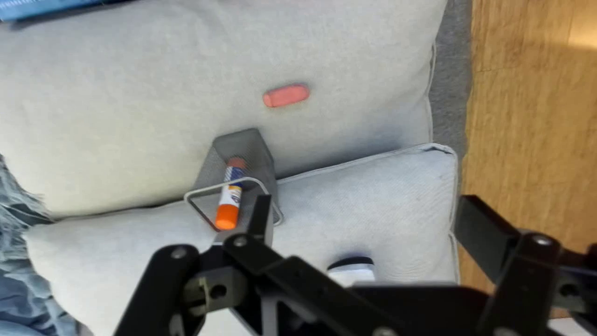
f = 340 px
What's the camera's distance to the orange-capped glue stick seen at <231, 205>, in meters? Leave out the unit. 0.448
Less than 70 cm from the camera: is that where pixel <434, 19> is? yes
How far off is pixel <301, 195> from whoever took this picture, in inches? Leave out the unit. 17.8
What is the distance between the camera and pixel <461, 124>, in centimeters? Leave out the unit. 73.5
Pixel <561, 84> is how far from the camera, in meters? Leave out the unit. 1.143
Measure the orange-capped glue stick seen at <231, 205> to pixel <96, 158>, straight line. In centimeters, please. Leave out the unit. 21.4
